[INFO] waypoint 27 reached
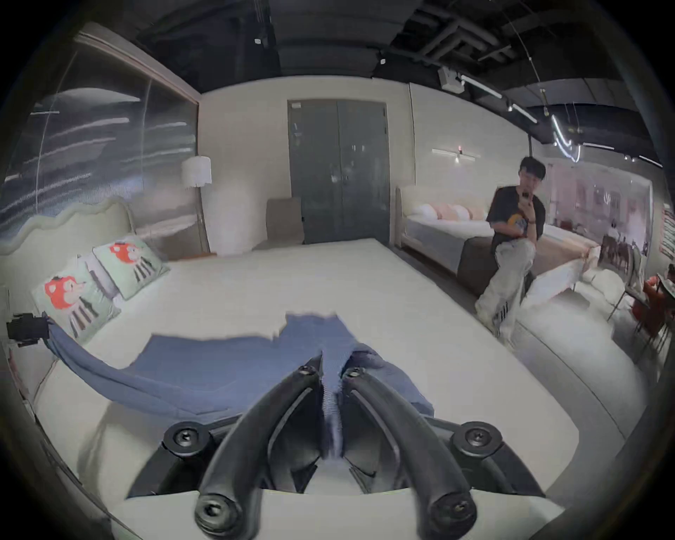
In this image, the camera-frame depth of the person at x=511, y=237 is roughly 103.8 centimeters.
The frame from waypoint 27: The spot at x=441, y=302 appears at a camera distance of 60.4 centimeters.
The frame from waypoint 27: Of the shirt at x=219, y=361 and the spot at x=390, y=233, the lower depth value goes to the shirt at x=219, y=361.
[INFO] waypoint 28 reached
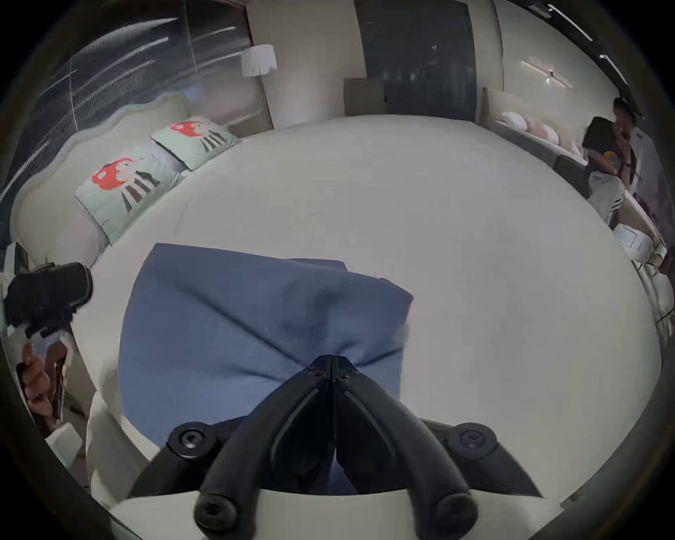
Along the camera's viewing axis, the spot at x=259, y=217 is 25.7 centimeters out.
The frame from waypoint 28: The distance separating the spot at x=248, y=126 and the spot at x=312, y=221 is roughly 239.6 centimeters.
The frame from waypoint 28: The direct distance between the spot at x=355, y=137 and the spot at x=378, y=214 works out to 44.3 centimeters.
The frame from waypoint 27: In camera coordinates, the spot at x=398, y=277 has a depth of 79.5 centimeters.
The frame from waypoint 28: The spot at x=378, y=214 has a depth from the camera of 22.1 centimeters.
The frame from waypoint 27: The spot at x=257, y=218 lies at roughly 261.7 centimeters from the camera.
